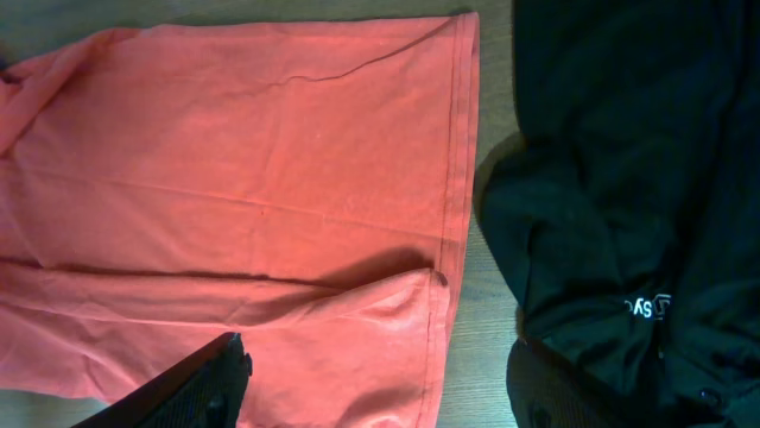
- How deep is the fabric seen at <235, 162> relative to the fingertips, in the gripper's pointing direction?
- Around 24.9 cm forward.
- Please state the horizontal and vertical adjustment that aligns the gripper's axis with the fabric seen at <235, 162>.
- Move the gripper 12.4 cm left and 2.8 cm down.
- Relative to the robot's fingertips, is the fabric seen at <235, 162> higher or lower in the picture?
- The fabric seen at <235, 162> is higher in the picture.
